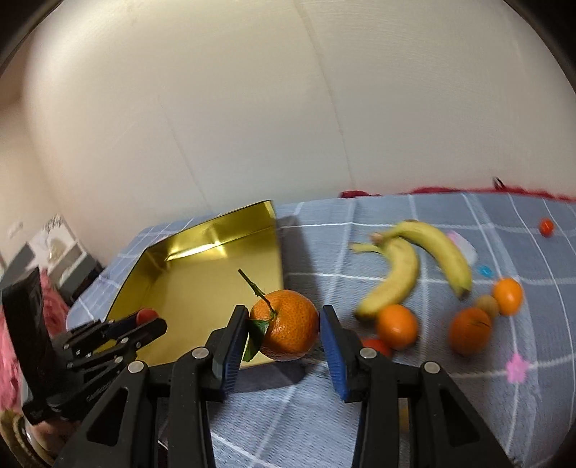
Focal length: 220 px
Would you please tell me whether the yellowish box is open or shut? The yellowish box is open.
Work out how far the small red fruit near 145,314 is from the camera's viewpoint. Along the camera's viewing axis, the small red fruit near 145,314 is 17.9 centimeters out.
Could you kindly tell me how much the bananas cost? I'm sorry, but I can't tell the price of the bananas from this photo.
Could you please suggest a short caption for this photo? Robot grippers sorting produce
